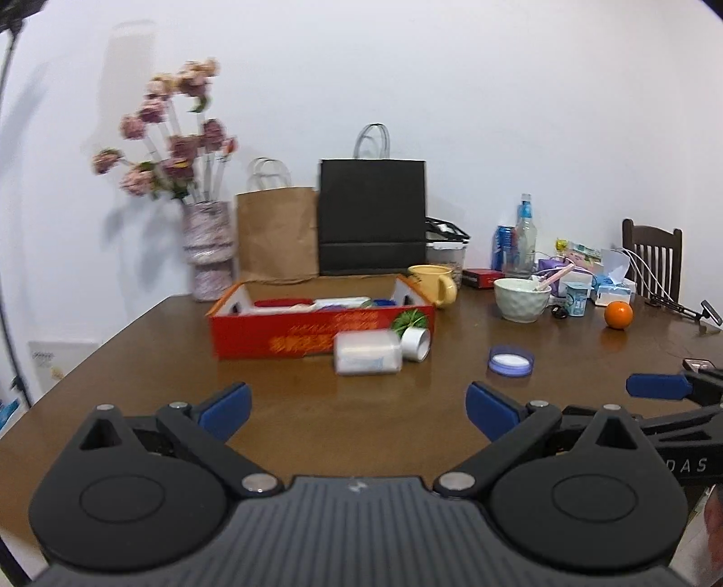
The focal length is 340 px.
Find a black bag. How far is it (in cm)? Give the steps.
Pixel: (371, 217)
Edge pixels: (318, 216), (425, 216)
Size in the image = 425 - 318 = 107 px
Physical size: about 25.0 cm
Depth = focal length * physical size / size in the image = 340 * 25.0 / 107 = 79.4 cm
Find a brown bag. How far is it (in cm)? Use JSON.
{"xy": [276, 239], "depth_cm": 79.0}
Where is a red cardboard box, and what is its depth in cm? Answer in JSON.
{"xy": [316, 330], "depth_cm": 46.2}
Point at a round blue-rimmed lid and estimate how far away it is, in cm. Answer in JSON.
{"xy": [511, 360], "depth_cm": 42.1}
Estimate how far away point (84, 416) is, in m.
0.29
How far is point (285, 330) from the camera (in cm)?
45.5
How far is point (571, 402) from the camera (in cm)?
32.8
